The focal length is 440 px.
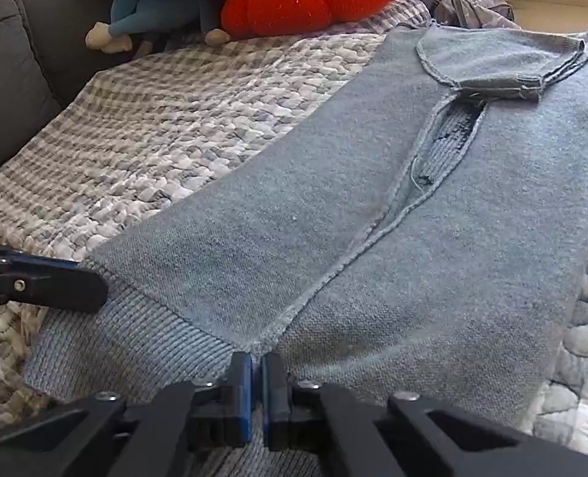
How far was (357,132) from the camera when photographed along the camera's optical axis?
320 millimetres

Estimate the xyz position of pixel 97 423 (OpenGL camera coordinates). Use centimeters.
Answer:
(-3.6, -3.5, -7.3)

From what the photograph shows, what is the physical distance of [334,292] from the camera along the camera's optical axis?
0.643 ft

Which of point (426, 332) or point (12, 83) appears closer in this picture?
point (426, 332)

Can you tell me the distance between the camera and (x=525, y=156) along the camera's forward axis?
0.800ft

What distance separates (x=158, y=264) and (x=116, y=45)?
2.453 feet

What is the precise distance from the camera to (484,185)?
0.781 ft

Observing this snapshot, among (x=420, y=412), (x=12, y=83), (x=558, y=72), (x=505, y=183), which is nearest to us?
(x=420, y=412)

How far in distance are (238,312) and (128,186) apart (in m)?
0.244

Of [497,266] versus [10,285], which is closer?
[10,285]

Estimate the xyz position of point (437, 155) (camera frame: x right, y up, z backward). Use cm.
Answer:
(9.4, 5.5, -27.9)

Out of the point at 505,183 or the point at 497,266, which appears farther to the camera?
the point at 505,183

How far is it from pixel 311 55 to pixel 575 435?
0.494 meters

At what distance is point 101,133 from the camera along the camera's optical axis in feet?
1.994

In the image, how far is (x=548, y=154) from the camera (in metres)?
0.243

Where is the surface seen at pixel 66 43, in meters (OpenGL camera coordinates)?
(-0.457, 0.409, -0.769)

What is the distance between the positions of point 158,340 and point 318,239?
0.322ft

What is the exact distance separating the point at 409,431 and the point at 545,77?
0.332m

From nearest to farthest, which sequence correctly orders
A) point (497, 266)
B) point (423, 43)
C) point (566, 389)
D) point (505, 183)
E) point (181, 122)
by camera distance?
point (566, 389), point (497, 266), point (505, 183), point (423, 43), point (181, 122)

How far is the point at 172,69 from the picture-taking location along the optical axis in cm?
71.2

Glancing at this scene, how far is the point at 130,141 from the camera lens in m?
0.520

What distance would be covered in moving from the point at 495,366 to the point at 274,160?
0.204 metres

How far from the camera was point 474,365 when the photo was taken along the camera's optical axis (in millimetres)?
155
